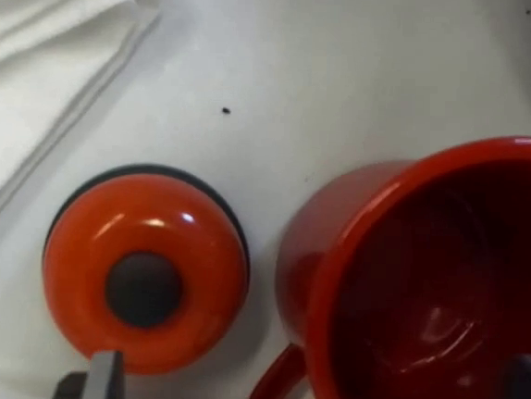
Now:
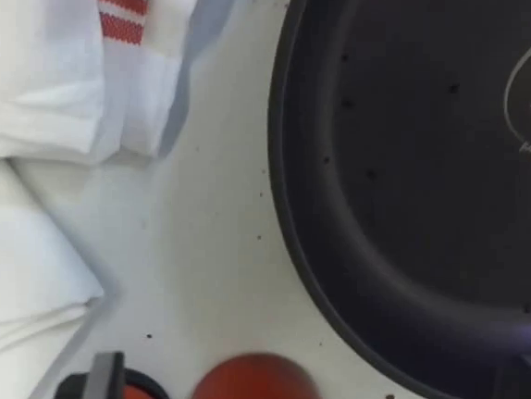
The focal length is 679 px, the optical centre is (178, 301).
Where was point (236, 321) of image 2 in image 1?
[378, 98]
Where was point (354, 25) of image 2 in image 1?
out of view
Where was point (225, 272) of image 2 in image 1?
out of view
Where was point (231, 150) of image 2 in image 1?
out of view
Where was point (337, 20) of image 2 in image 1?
out of view
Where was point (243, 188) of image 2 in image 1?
out of view
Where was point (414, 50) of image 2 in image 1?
out of view
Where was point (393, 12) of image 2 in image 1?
out of view
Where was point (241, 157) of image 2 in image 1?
out of view
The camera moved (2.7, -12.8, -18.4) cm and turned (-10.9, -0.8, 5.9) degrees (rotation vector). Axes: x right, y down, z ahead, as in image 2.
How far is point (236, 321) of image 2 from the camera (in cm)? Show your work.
In image 1: (378, 98)
Lens distortion: small
Without the rotation = (378, 98) rotated by (10.9, 0.8, -5.9) degrees = (375, -77)
Shift in y = -77 - 321 = -398 px
Pixels from centre = -77 - 301 = -378 px
Depth = (focal length × move down - pixels from centre × move ahead) / shift = (679 × (-12.8) - (-378) × (-18.4)) / (-398) = (-8691.2 - 6955.2) / (-398) = -15646.4 / (-398) = 39.3 cm
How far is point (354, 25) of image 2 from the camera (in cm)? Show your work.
In image 1: out of view, so can't triangulate
Estimated depth ≈ 33.1 cm
